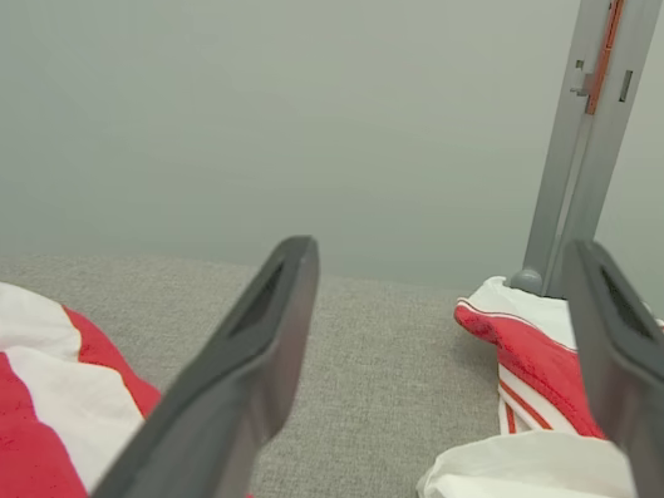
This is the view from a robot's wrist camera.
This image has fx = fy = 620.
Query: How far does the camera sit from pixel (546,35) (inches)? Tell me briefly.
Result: Maybe 24.8 inches.
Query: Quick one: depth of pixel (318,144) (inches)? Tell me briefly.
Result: Estimated at 28.5 inches.
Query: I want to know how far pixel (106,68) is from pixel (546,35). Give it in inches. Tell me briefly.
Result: About 19.2 inches.
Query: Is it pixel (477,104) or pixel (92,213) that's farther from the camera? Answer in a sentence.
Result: It's pixel (92,213).
